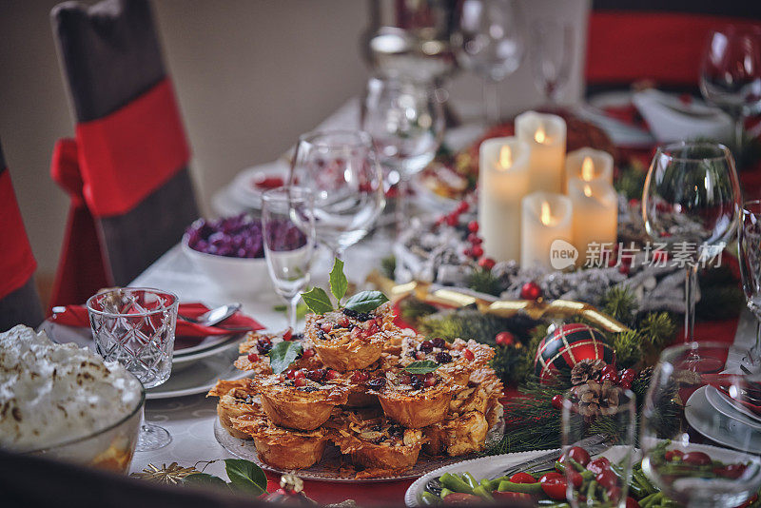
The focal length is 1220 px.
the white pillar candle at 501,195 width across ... 0.05 m.
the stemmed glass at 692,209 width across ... 0.10 m.
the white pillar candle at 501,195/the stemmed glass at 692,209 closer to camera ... The stemmed glass.
